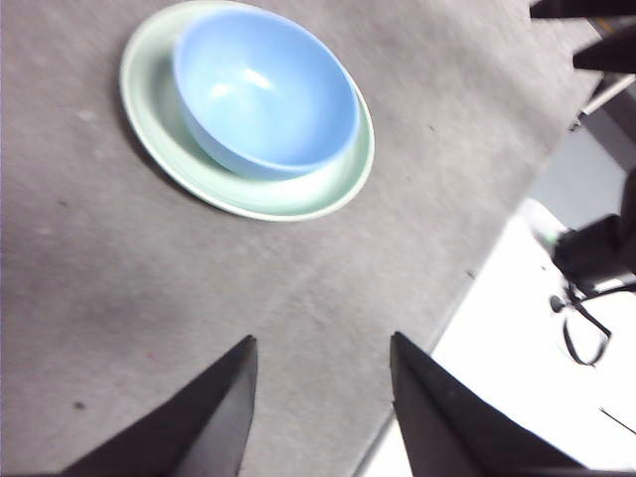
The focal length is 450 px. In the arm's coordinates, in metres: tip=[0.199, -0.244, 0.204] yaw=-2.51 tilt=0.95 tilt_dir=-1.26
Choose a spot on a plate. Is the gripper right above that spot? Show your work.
Plate: pixel (299, 194)
Going straight down, the gripper lands at: (206, 431)
Offset right in the image ≈ 0.051 m
Offset up in the image ≈ 0.180 m
Image right, in the arm's axes = (cos(yaw), sin(yaw)) = (cos(-2.51), sin(-2.51)) = (-0.807, -0.590)
Image up, in the arm's axes = (-sin(yaw), cos(yaw)) = (0.590, -0.807)
Move = offset right × image right + offset up × image up = 0.051 × (-0.807, -0.590) + 0.180 × (0.590, -0.807) = (0.065, -0.175) m
Goal = tip + move = (0.199, -0.244) + (0.065, -0.175) = (0.264, -0.419) m
Distance to move = √(0.065² + (-0.175)²) = 0.187 m
Lined up (within 0.02 m)? 0.187 ≥ 0.02, so no
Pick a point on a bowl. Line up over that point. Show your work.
Bowl: pixel (265, 91)
Going straight down, the gripper lands at: (206, 431)
Offset right in the image ≈ 0.013 m
Offset up in the image ≈ 0.268 m
Image right, in the arm's axes = (cos(yaw), sin(yaw)) = (cos(-2.51), sin(-2.51)) = (-0.807, -0.590)
Image up, in the arm's axes = (-sin(yaw), cos(yaw)) = (0.590, -0.807)
Move = offset right × image right + offset up × image up = 0.013 × (-0.807, -0.590) + 0.268 × (0.590, -0.807) = (0.148, -0.224) m
Goal = tip + move = (0.199, -0.244) + (0.148, -0.224) = (0.347, -0.468) m
Distance to move = √(0.148² + (-0.224)²) = 0.268 m
Lined up already (within 0.02 m)? 0.268 ≥ 0.02, so no
